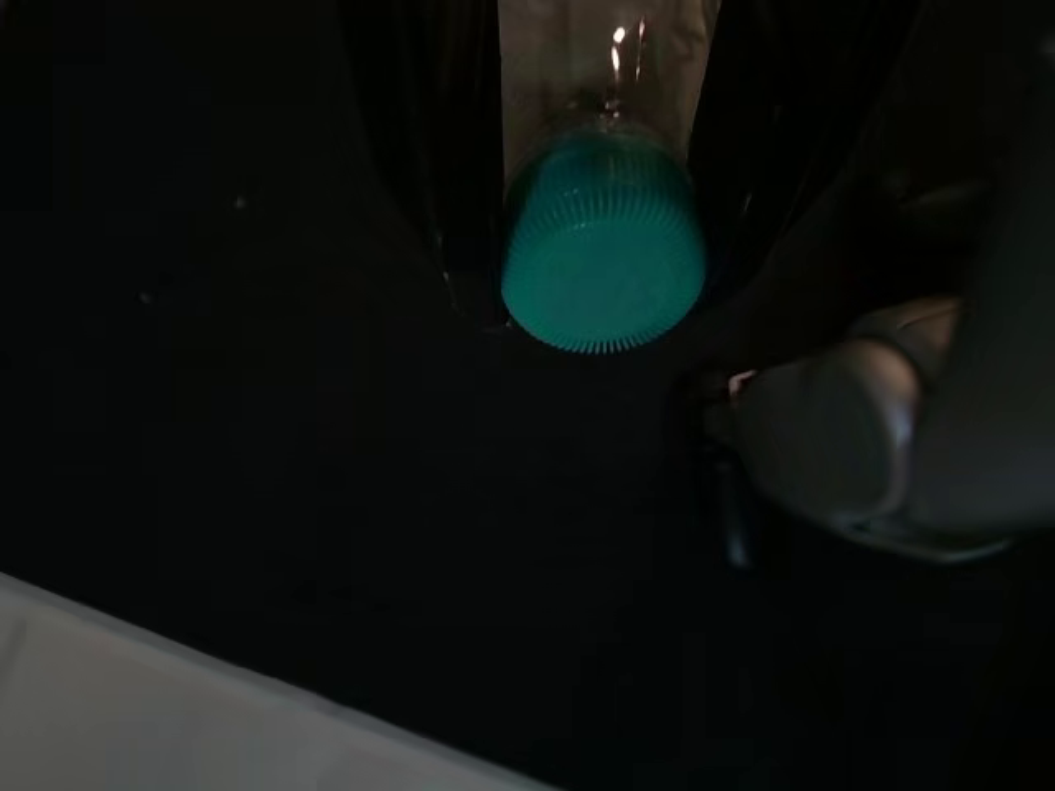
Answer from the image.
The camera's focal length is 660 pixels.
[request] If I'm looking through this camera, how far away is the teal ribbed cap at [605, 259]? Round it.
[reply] Around 8 centimetres
